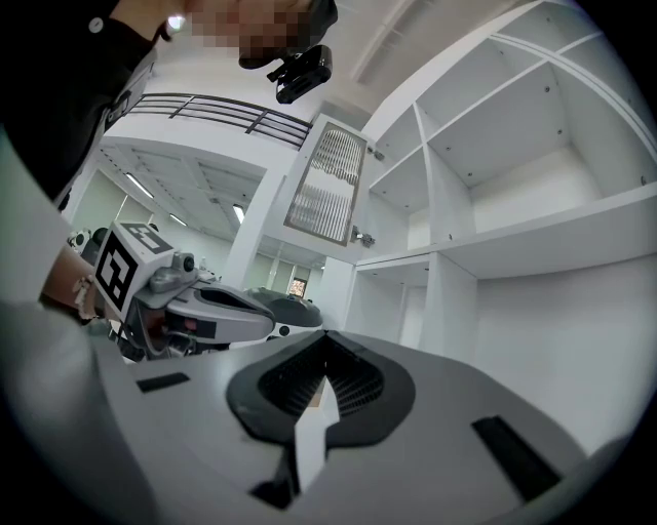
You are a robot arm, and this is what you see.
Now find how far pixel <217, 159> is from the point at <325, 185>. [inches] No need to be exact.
78
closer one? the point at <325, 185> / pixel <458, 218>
pixel <458, 218>
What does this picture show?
It shows a wide-angle view from just behind a gripper holding a thin white piece, with empty white shelving on the right and a person's arms and other equipment on the left.
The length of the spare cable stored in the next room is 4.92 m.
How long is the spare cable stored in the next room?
The spare cable is 4.92 m long.
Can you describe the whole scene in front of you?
Your gripper is at the bottom, with a thin white piece between its dark ribbed fingers, and open white shelves with a ribbed-glass cabinet door are on the right. On the left, a person in dark sleeves is near a grey device carrying a cube with black-and-white markers. Behind that is a bright white room with an upper level edged by a dark railing.
